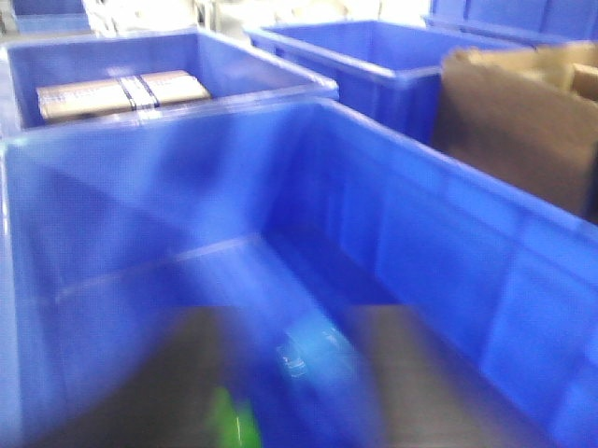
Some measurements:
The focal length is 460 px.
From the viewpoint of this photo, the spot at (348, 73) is 680 mm away.
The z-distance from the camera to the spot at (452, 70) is 587 mm.
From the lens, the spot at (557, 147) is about 466 mm away.
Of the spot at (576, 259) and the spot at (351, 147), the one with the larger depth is the spot at (351, 147).
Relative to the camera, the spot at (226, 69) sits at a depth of 770 mm.
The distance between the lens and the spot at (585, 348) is 296 mm.
